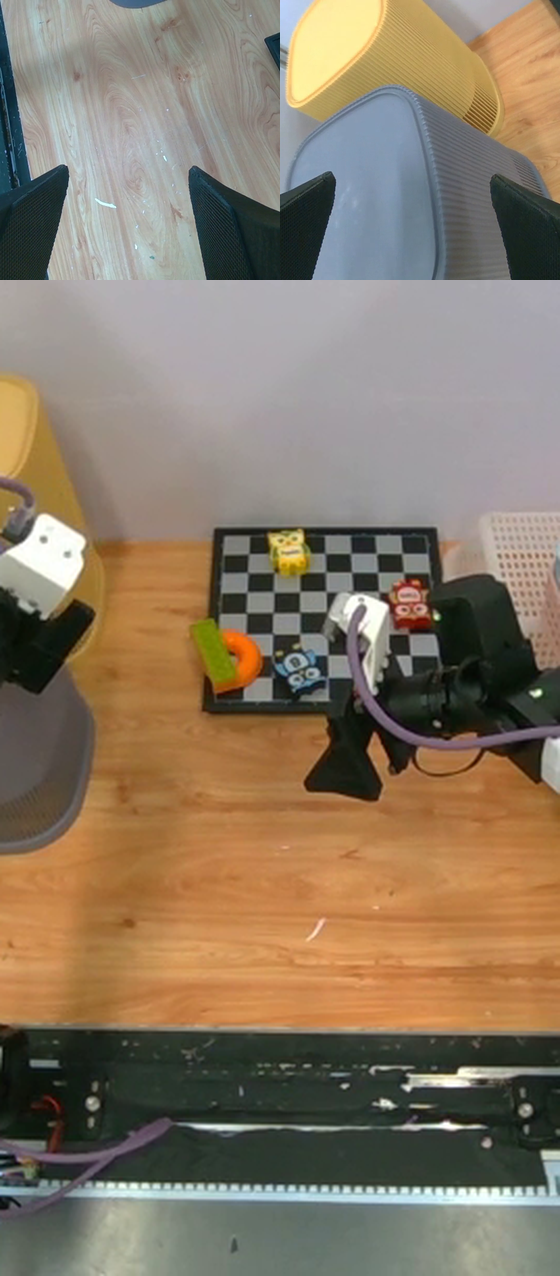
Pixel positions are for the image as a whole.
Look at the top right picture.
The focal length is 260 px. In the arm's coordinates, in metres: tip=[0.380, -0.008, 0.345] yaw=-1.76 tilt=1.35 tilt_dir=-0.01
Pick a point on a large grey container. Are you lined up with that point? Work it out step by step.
Large grey container: at (376, 148)
Spot straight below the gripper: (442, 188)
Offset right in the picture ≈ -0.062 m
Offset up in the picture ≈ 0.043 m
Picture right, in the arm's axes = (cos(yaw), sin(yaw)) = (cos(-1.76), sin(-1.76)) = (-0.188, -0.982)
Picture up, in the arm's axes = (-sin(yaw), cos(yaw)) = (0.982, -0.188)
Move = offset right × picture right + offset up × picture up = -0.062 × (-0.188, -0.982) + 0.043 × (0.982, -0.188) = (0.054, 0.053) m
Goal = tip + move = (0.380, -0.008) + (0.054, 0.053) = (0.434, 0.045) m
Distance to move = √(0.054² + 0.053²) = 0.076 m
Lined up (within 0.02 m)? 0.076 ≥ 0.02, so no
